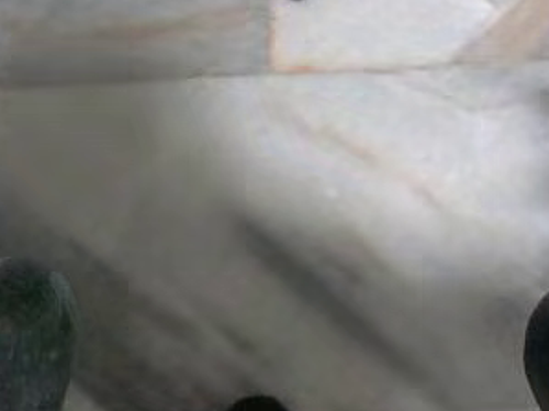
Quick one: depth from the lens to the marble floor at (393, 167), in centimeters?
68.2
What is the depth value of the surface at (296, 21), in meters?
0.698
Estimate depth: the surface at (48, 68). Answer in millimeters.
676
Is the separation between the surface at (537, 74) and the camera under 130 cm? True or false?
True
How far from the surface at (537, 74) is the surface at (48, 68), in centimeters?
44.9
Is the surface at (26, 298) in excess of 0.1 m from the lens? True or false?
False
